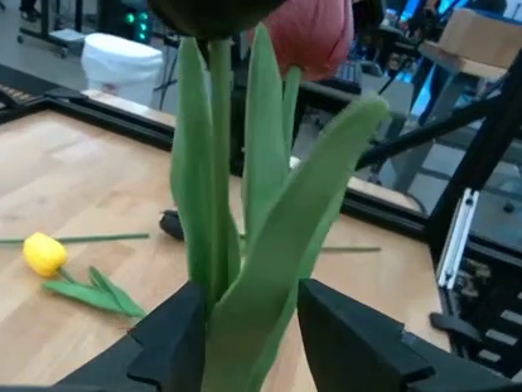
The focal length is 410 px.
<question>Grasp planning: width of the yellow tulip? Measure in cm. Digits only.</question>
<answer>4.4</answer>
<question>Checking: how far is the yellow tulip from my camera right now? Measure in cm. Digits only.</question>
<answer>40.3</answer>
